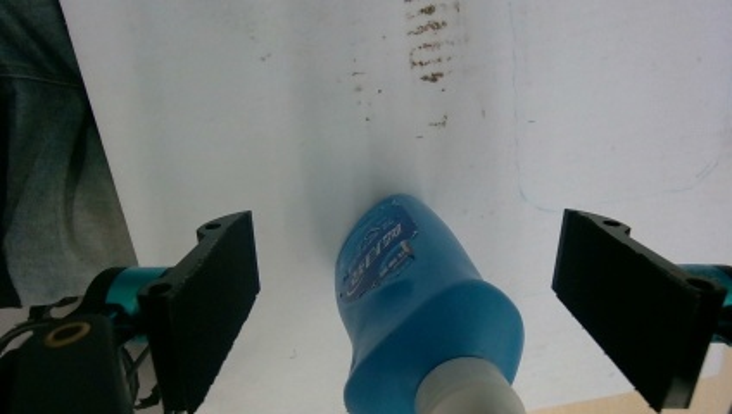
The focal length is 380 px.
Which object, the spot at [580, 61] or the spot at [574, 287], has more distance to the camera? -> the spot at [580, 61]
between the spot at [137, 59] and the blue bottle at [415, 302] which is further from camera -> the spot at [137, 59]
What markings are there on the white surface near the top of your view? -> There is a column of short, brown, smudged streaks with a few scattered specks.
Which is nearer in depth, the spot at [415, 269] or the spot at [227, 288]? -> the spot at [227, 288]
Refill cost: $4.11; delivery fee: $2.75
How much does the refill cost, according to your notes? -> It costs $4.11.
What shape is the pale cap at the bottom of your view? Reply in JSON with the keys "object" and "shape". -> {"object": "pale cap", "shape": "cylindrical"}
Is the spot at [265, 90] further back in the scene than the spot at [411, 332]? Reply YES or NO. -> YES
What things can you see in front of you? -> I can see a blue bottle with a pale cap, a marked white surface, some dark denim-like fabric and my two black gripper jaws.
